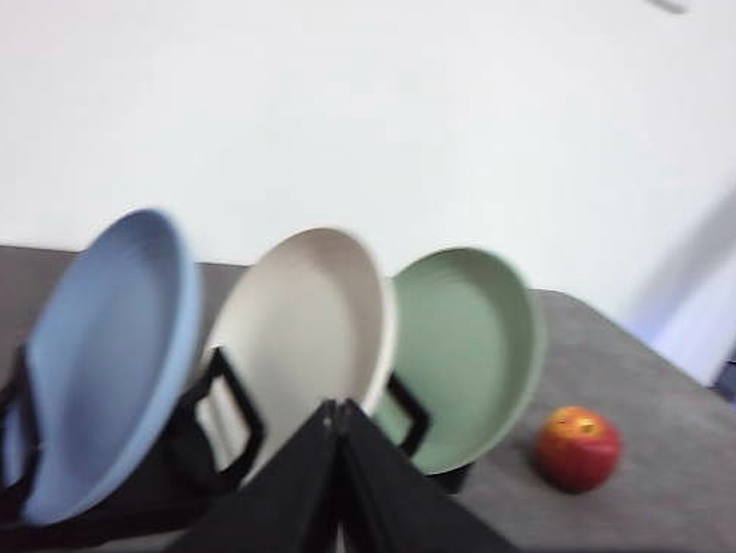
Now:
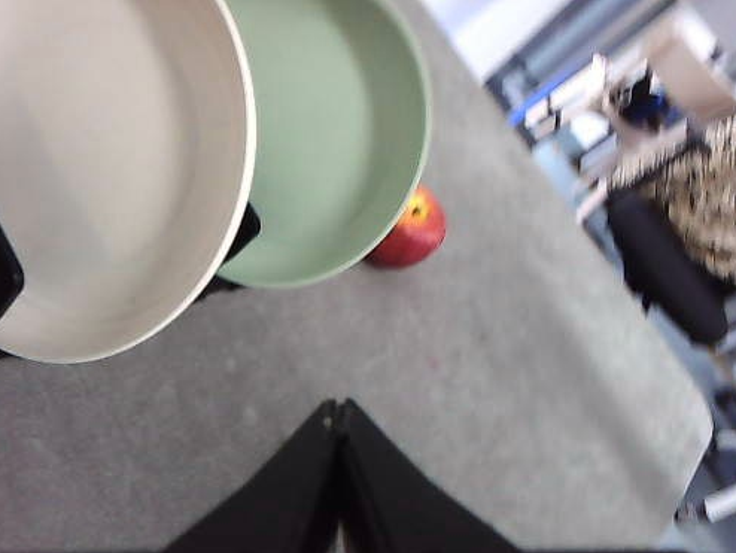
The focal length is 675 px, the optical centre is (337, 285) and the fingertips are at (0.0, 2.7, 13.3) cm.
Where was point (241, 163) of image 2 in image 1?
[380, 344]
